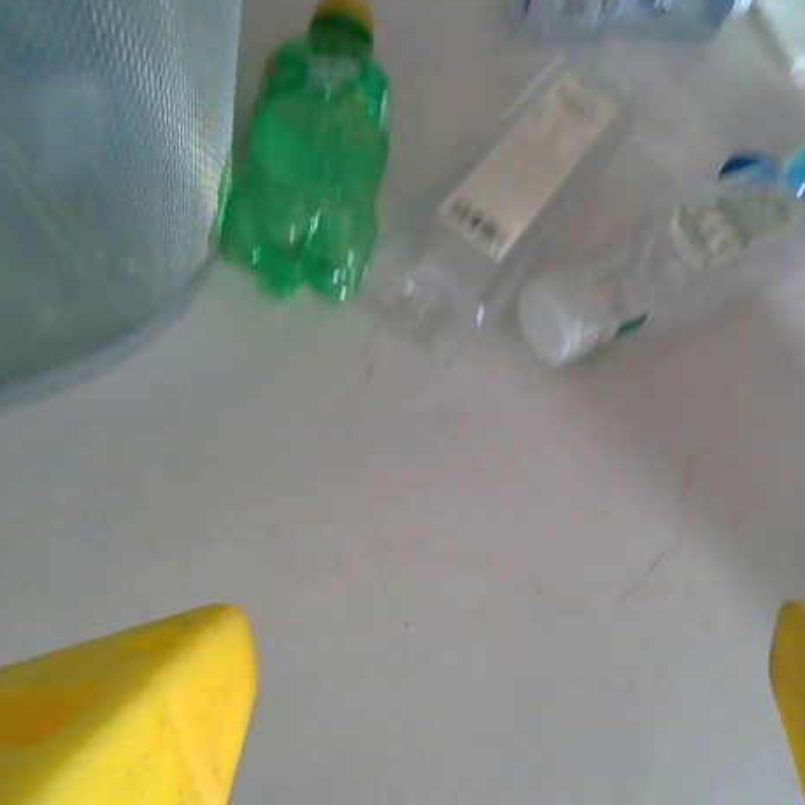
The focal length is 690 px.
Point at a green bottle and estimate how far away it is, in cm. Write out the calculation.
Position in the image: (302, 190)
Edges: (249, 131), (387, 163)
Apparent size = √((387 - 249)² + (163 - 131)²) = 142 px
True size ≈ 5.9 cm
Distance from the camera = focal length × true size / apparent size = 690 × 5.9 / 142 = 28.7 cm
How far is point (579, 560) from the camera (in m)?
0.301
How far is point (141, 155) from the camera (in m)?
0.200
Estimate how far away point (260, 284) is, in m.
0.300
